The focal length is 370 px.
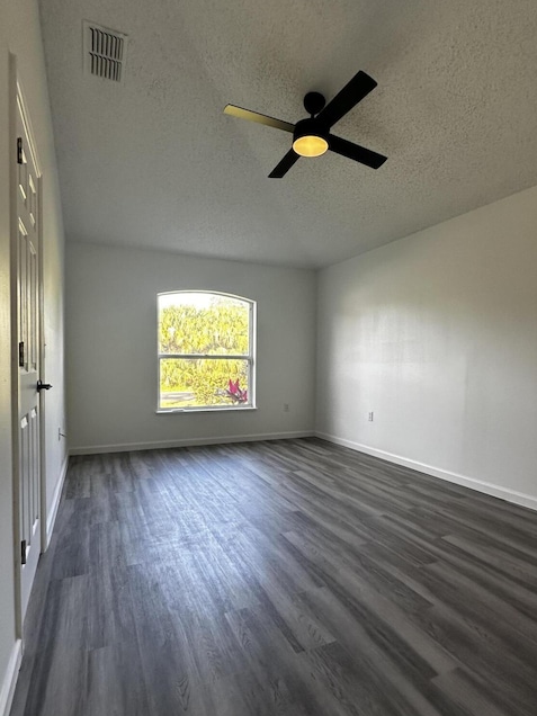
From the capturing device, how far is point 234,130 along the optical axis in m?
2.99

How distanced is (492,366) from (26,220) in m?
3.63

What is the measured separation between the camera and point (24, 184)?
1.73m

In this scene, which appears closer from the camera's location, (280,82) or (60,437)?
(280,82)

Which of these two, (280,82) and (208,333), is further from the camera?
(208,333)

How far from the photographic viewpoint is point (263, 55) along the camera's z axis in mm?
2357

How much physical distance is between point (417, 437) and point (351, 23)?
3.54 m

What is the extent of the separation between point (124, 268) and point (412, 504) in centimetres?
439

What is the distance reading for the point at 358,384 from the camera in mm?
5060

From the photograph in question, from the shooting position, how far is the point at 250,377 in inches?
223

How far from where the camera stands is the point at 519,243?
3.25 metres

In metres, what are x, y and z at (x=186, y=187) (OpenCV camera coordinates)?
(-0.80, -1.63, 3.68)

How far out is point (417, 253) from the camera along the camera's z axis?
13.9ft

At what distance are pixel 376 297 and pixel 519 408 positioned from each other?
218 cm

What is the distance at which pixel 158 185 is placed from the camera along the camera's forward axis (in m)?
3.62

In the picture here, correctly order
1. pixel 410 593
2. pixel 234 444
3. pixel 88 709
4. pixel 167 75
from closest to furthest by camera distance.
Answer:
1. pixel 88 709
2. pixel 410 593
3. pixel 167 75
4. pixel 234 444

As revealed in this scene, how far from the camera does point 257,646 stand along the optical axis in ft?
4.69

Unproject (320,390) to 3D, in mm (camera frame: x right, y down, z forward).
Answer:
(815, 537, 5887)

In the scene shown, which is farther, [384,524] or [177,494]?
[177,494]

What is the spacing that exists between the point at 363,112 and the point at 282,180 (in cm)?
102

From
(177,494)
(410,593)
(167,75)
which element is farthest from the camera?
(177,494)

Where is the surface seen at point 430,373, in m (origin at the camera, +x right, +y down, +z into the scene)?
(1.72, 0.18, 3.99)

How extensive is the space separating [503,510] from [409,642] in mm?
1977
